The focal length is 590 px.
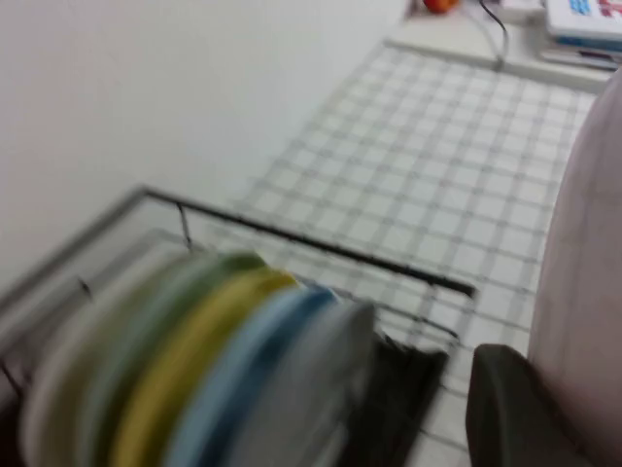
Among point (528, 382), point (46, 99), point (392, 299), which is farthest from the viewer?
point (392, 299)

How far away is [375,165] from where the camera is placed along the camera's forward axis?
757mm

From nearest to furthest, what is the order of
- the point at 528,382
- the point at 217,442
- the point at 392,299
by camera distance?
1. the point at 528,382
2. the point at 217,442
3. the point at 392,299

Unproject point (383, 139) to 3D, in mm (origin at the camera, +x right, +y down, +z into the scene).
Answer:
(95, -136, 806)

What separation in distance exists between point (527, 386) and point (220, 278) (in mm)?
274

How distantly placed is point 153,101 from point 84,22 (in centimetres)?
10.1

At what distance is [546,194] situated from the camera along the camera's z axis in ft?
2.386

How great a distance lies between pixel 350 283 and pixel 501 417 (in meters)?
0.512

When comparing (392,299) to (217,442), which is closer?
(217,442)

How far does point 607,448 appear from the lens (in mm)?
96

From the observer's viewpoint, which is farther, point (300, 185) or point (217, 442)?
point (300, 185)

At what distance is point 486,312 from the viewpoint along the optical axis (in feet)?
1.901

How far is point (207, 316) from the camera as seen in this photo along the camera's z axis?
325 millimetres

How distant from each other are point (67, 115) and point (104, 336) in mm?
192

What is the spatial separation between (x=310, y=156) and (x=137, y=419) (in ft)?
1.690

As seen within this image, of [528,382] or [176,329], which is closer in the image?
[528,382]

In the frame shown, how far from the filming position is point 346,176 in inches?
28.95

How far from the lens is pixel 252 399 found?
30.3 cm

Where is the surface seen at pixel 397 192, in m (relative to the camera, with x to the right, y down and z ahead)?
(0.103, -0.057, 0.717)

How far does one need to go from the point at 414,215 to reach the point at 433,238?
44 millimetres

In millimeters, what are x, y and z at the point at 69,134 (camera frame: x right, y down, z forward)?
(-181, -77, 441)

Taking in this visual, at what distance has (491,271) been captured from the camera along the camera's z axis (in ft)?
2.036

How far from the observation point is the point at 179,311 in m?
0.329
